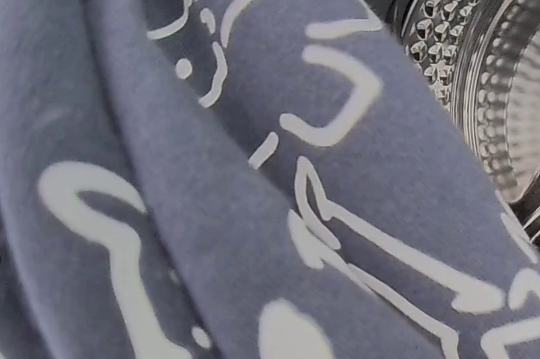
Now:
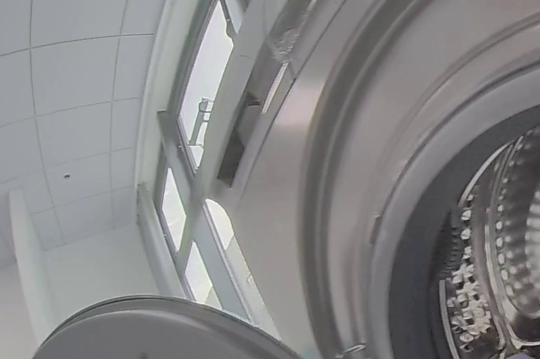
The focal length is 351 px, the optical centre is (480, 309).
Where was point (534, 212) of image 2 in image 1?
[518, 82]
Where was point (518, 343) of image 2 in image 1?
hidden
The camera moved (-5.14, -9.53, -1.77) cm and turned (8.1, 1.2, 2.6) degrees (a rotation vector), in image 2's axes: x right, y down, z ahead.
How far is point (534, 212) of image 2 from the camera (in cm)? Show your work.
Same point in image 1: (518, 82)
Lens distortion: too large to triangulate
Depth ≈ 46.8 cm
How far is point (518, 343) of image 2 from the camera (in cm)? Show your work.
Same point in image 1: hidden, so can't triangulate
Depth ≈ 54.1 cm
